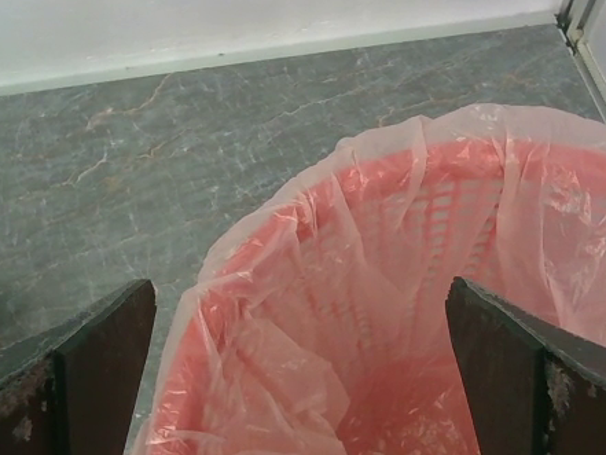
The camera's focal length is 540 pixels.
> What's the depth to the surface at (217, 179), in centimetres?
Looks like 50.8 cm.
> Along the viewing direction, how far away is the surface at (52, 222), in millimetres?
The surface at (52, 222) sits about 499 mm away.
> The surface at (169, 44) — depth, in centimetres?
Estimated at 59.3 cm.
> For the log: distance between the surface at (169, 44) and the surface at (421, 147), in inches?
Roughly 17.7 in in a straight line.
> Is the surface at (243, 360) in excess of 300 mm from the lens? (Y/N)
N.
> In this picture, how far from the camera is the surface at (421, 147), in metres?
0.225 m.
